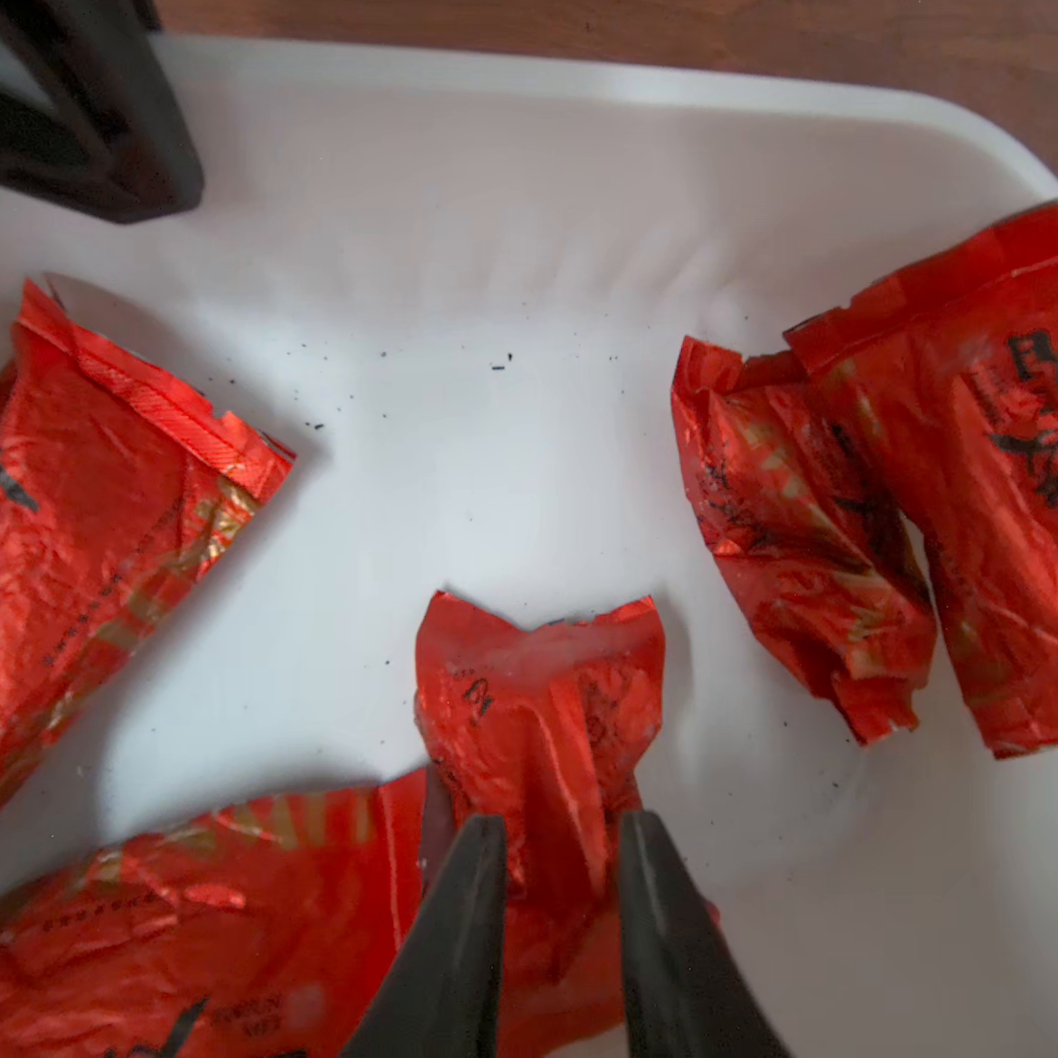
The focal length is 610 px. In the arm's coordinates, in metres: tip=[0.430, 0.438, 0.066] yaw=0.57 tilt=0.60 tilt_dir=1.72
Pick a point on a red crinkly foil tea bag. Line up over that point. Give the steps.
Red crinkly foil tea bag: pixel (543, 707)
Going straight down, the gripper lands at: (575, 856)
Offset right in the picture ≈ -0.005 m
Offset up in the picture ≈ 0.021 m
Picture right, in the arm's axes = (cos(yaw), sin(yaw)) = (cos(0.57), sin(0.57)) = (0.842, 0.540)
Picture up, in the arm's axes = (-sin(yaw), cos(yaw)) = (-0.540, 0.842)
Move = offset right × picture right + offset up × picture up = -0.005 × (0.842, 0.540) + 0.021 × (-0.540, 0.842) = (-0.016, 0.015) m
Target = tip + move = (0.430, 0.438) + (-0.016, 0.015) = (0.414, 0.453) m
Distance to move = √((-0.016)² + 0.015²) = 0.022 m
Already lined up (within 0.02 m)? 0.022 ≥ 0.02, so no
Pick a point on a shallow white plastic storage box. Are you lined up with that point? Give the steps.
Shallow white plastic storage box: pixel (479, 257)
Going straight down, the gripper lands at: (575, 856)
Offset right in the picture ≈ -0.014 m
Offset up in the picture ≈ 0.100 m
Picture right, in the arm's axes = (cos(yaw), sin(yaw)) = (cos(0.57), sin(0.57)) = (0.842, 0.540)
Picture up, in the arm's axes = (-sin(yaw), cos(yaw)) = (-0.540, 0.842)
Move = offset right × picture right + offset up × picture up = -0.014 × (0.842, 0.540) + 0.100 × (-0.540, 0.842) = (-0.066, 0.077) m
Target = tip + move = (0.430, 0.438) + (-0.066, 0.077) = (0.364, 0.515) m
Distance to move = √((-0.066)² + 0.077²) = 0.101 m
Lined up (within 0.02 m)? 0.101 ≥ 0.02, so no
